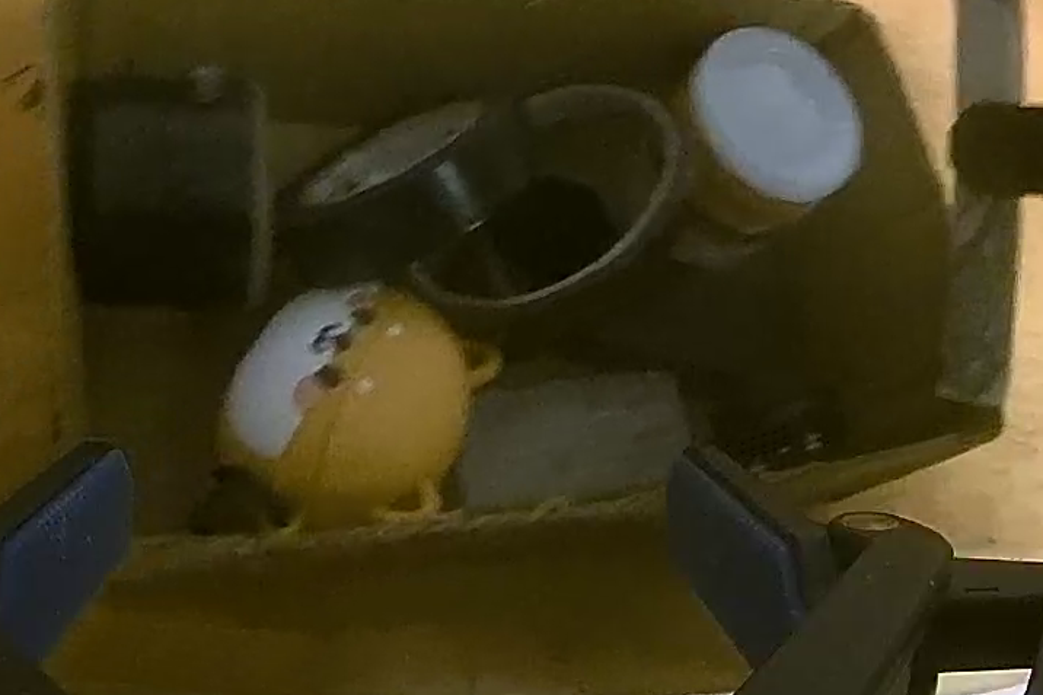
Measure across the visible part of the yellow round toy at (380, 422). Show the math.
True size ≈ 5.5 cm
Endpoints: (239, 363), (459, 455)
Size in pixels = √((459 − 239)² + (455 − 363)²) = 238 px
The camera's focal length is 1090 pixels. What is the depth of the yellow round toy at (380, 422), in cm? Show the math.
Depth = focal length × true size / size in pixels = 1090 × 5.5 / 238 = 25.2 cm
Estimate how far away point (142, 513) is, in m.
0.26
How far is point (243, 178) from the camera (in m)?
0.25
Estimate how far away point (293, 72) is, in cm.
29.0
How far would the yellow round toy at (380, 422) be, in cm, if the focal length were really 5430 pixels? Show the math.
Depth = focal length × true size / size in pixels = 5430 × 5.5 / 238 = 125.5 cm
